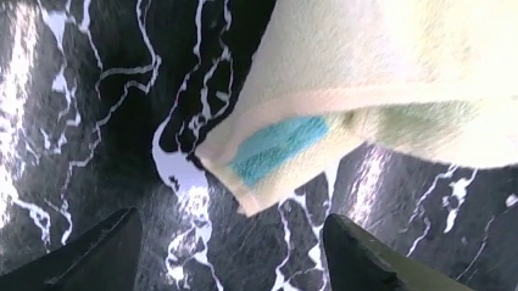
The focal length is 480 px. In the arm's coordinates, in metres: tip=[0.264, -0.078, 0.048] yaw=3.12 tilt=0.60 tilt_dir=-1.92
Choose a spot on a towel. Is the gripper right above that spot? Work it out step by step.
Towel: pixel (446, 28)
Spot straight below the gripper: (209, 182)
Offset right in the picture ≈ 0.061 m
Offset up in the picture ≈ 0.061 m
Picture right, in the arm's axes = (cos(yaw), sin(yaw)) = (cos(3.12), sin(3.12)) = (-1.000, 0.022)
Picture up, in the arm's axes = (-sin(yaw), cos(yaw)) = (-0.022, -1.000)
Move = offset right × picture right + offset up × picture up = 0.061 × (-1.000, 0.022) + 0.061 × (-0.022, -1.000) = (-0.062, -0.060) m
New position = tip + move = (0.264, -0.078) + (-0.062, -0.060) = (0.202, -0.138) m
Distance to move = √((-0.062)² + (-0.060)²) = 0.086 m
Lined up (within 0.02 m)? 0.086 ≥ 0.02, so no
